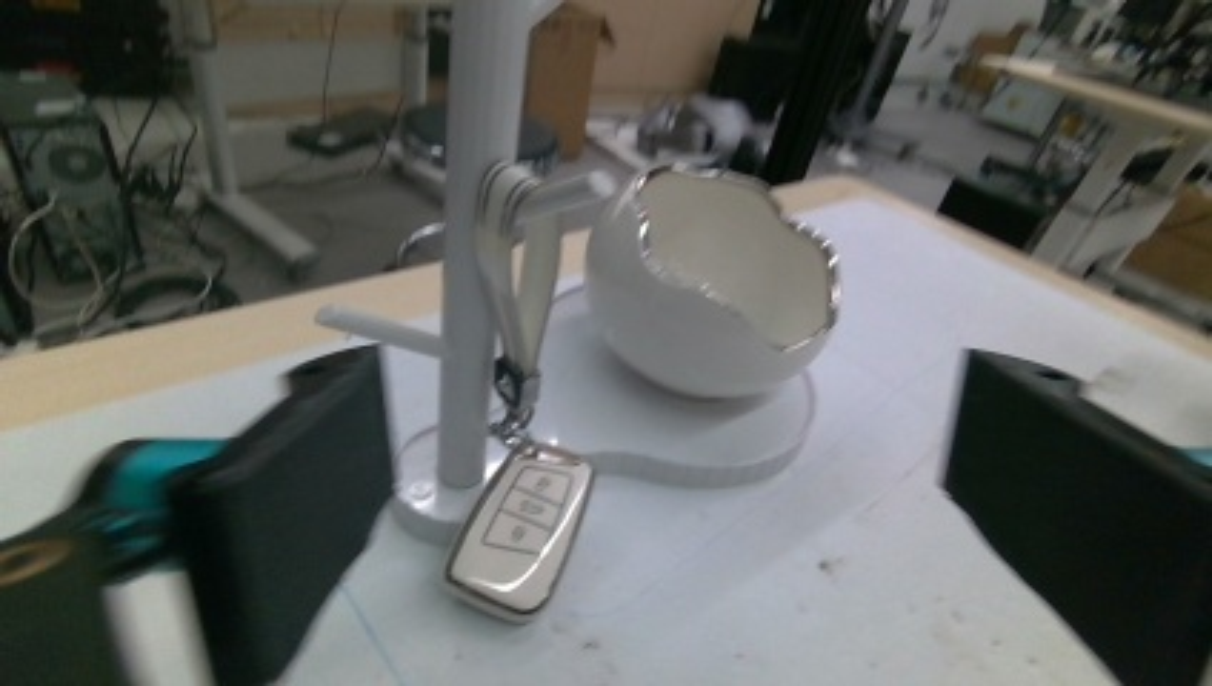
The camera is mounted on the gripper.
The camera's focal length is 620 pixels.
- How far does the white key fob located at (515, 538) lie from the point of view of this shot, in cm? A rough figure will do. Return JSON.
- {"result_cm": 23}
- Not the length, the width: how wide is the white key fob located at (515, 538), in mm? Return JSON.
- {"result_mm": 40}
